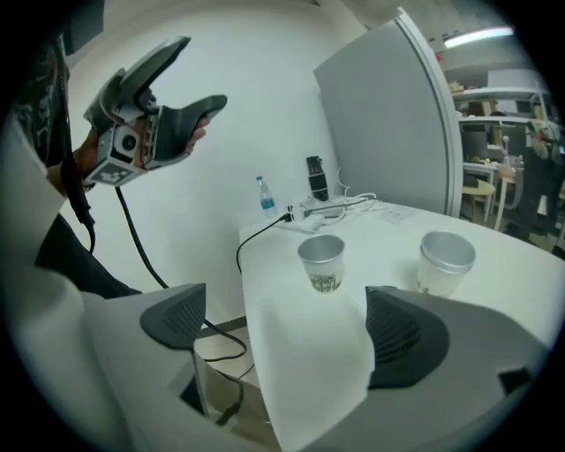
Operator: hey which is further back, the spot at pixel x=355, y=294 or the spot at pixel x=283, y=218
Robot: spot at pixel x=283, y=218
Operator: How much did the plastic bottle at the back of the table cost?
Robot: The photo doesn't show what the bottle cost, so I can't tell.
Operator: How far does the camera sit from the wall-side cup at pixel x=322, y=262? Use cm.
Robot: 17.3
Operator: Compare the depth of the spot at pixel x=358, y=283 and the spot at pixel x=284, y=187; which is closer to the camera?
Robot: spot at pixel x=358, y=283
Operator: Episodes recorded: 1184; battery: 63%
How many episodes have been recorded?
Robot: 1184 episodes.
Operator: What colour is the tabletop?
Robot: White.
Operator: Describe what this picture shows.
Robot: A wide-angle view past gripper fingers shows a table with two paper cups, a bottle and some cables, while a hand holding another gripper device is raised on the left.
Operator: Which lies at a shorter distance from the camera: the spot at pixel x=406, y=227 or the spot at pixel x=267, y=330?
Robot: spot at pixel x=267, y=330
